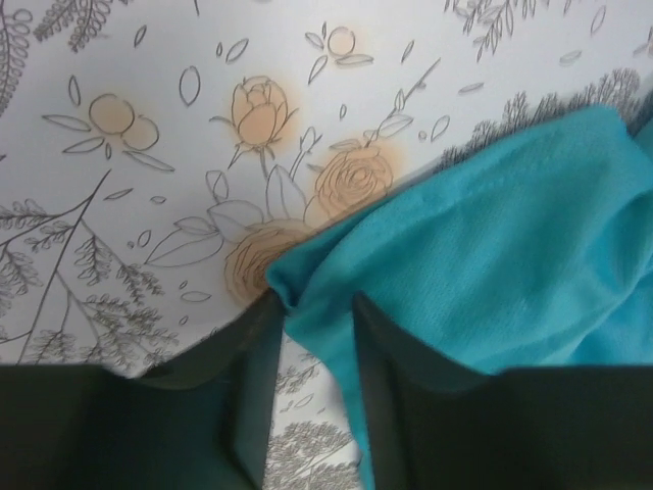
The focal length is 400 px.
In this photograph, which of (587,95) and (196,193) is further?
(587,95)

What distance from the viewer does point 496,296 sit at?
147mm

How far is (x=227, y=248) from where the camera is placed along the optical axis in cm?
13.4

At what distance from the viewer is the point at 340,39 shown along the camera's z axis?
0.108m

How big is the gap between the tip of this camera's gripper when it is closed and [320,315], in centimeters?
0.8

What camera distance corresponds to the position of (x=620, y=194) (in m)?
0.139

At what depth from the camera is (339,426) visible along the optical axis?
0.696 ft

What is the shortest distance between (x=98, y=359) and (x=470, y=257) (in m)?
0.139

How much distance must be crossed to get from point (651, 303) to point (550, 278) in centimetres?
6.3

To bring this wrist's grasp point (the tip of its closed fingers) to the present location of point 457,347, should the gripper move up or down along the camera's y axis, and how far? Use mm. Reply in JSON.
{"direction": "down", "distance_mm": 19}

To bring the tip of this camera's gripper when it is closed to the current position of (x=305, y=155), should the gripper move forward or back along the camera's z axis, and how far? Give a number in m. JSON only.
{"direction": "back", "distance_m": 0.026}

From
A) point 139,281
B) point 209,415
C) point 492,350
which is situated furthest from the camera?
point 492,350

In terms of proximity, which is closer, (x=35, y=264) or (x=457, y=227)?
(x=35, y=264)

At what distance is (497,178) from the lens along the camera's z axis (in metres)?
0.141

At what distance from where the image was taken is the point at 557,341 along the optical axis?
16.1 centimetres

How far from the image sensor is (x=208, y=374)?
71 mm

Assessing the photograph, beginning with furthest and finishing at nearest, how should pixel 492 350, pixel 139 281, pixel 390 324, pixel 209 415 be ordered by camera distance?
pixel 492 350 > pixel 139 281 > pixel 390 324 > pixel 209 415

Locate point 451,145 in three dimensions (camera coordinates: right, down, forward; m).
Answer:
(0.045, -0.035, 0.136)

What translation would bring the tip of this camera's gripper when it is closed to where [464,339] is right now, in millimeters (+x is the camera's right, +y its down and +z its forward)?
(56, 16, 1)

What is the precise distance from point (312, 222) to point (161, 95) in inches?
2.37

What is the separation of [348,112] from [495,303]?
8.8 centimetres

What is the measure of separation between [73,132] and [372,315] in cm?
9.3

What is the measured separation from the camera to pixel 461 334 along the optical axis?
5.88 inches

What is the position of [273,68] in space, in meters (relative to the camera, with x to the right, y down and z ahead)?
(-0.012, -0.048, 0.107)

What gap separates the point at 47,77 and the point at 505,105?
0.134 meters

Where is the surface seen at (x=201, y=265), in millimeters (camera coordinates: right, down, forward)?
(-39, 6, 135)

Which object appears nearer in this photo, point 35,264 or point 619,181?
point 35,264
